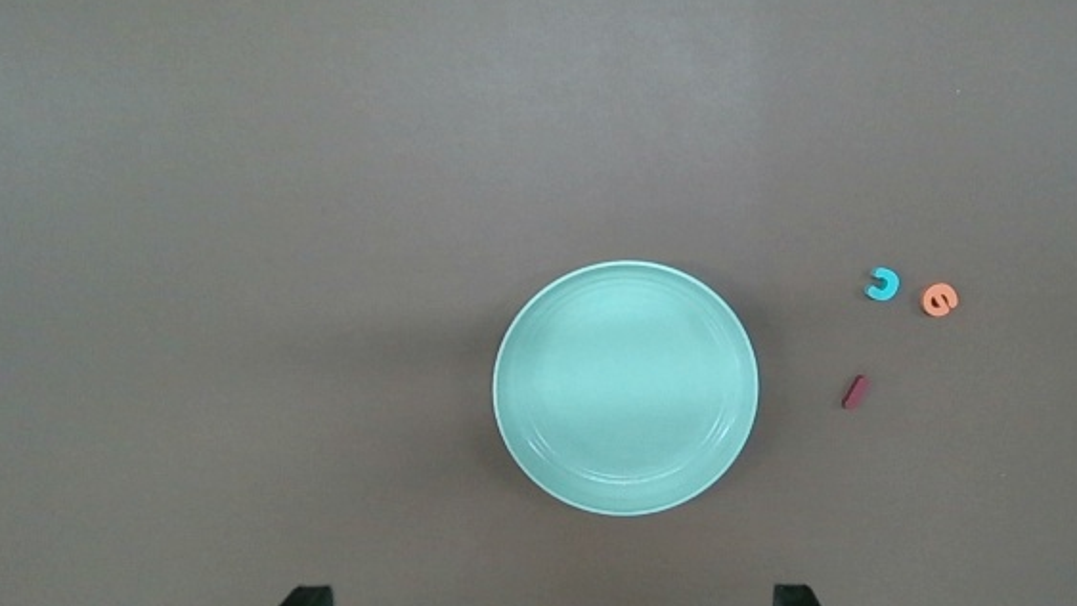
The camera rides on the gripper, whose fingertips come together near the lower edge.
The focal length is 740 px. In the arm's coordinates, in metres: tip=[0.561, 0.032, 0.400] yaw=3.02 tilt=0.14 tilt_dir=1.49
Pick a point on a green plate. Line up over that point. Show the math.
Green plate: at (626, 389)
Where the gripper would land: (585, 287)
Gap right in the picture ≈ 0.030 m
Gap up in the picture ≈ -0.081 m
Picture right, in the arm's axes = (cos(yaw), sin(yaw)) = (cos(3.02), sin(3.02)) = (-0.993, 0.121)
Picture up, in the arm's axes = (-sin(yaw), cos(yaw)) = (-0.121, -0.993)
Move = gap right * picture right + gap up * picture up = 0.030 * (-0.993, 0.121) + (-0.081) * (-0.121, -0.993) = (-0.020, 0.084) m
Goal = tip + move = (0.561, 0.032) + (-0.020, 0.084) = (0.541, 0.116) m
Distance to move = sqrt((-0.020)^2 + 0.084^2) = 0.086 m
Lined up to begin with (within 0.02 m)? 0.086 >= 0.02, so no
